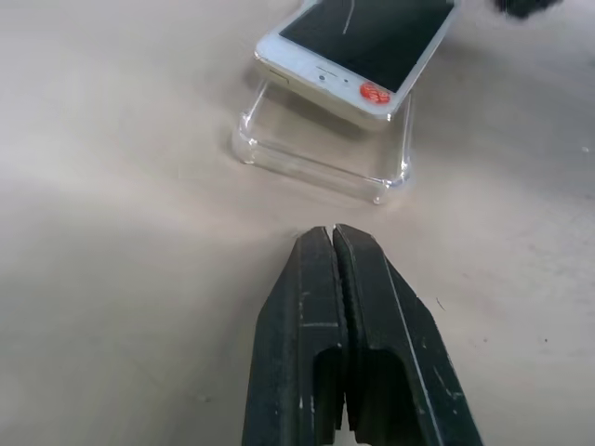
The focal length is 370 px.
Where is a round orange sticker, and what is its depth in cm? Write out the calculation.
Position in the image: (370, 92)
Edges: (361, 85), (388, 102)
Span in the image = sqrt((388 - 361)^2 + (102 - 85)^2) = 32 px
True span: about 1.0 cm
Depth = focal length * true span / span in the image = 370 * 1.0 / 32 = 11.6 cm
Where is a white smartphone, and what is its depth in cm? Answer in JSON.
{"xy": [351, 56], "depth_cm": 12.7}
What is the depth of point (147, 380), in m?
0.083
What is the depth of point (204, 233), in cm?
10.3
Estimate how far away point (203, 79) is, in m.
0.129
